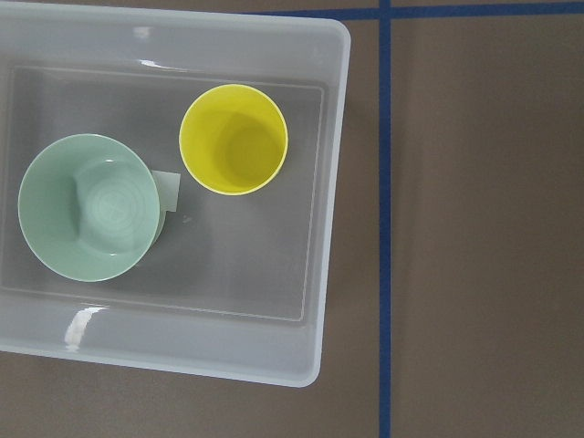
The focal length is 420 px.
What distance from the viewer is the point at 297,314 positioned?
1.239 ft

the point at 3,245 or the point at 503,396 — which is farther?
the point at 3,245

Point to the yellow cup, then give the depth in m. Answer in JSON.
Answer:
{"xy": [233, 140], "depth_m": 0.371}

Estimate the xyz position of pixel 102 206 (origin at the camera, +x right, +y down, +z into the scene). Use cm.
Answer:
(-17.2, -1.3, 38.4)

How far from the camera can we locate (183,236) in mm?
383

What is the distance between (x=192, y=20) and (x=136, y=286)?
23.3cm

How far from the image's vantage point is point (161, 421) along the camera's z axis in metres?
0.389

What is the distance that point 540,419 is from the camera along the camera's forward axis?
36.6cm

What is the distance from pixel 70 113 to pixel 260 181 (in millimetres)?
187

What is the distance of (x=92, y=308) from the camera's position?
38.9 cm

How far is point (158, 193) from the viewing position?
0.340 meters

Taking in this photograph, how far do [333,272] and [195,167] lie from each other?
5.93 inches

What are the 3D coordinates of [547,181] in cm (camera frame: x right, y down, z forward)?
(21.6, -3.4, 35.9)

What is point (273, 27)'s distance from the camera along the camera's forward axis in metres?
0.280

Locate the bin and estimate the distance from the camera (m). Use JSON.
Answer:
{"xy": [330, 182], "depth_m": 0.280}

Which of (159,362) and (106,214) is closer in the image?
(159,362)

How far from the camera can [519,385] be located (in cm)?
36.6

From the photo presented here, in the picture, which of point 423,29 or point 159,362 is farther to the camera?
point 423,29

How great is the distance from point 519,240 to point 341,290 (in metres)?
0.158
